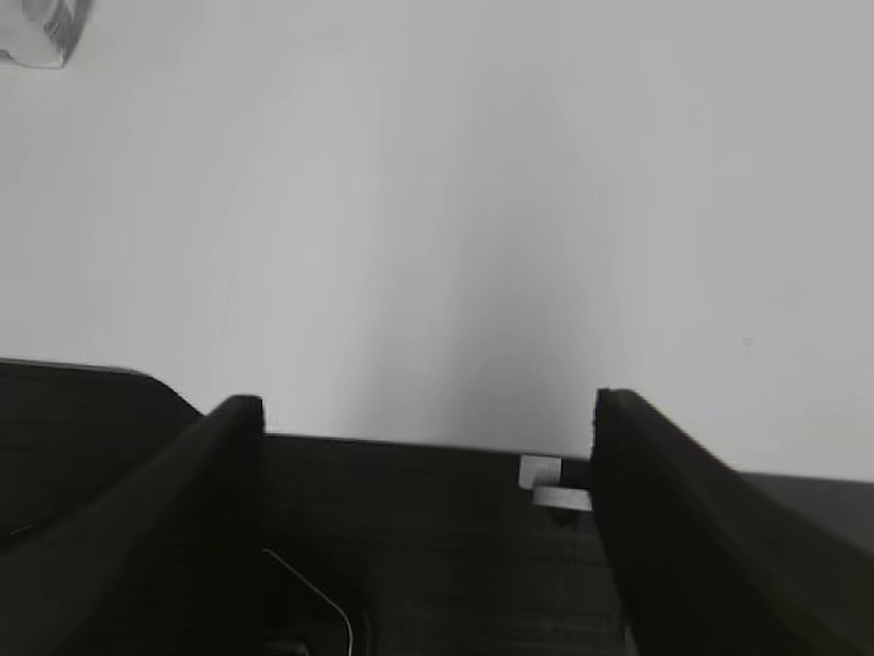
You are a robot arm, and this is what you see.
Horizontal alignment with the bottle requires moving which way, left or right?
left
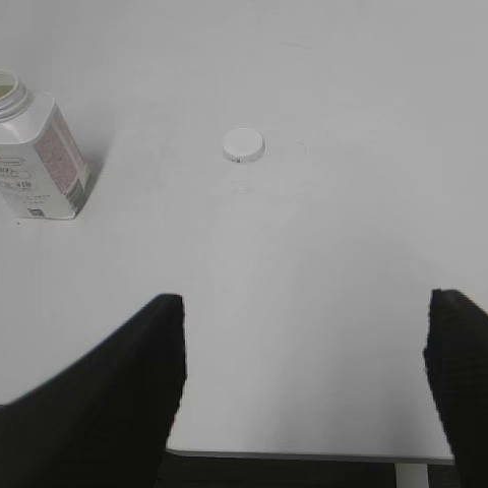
Horizontal alignment with the bottle requires moving which way, left or right?
left
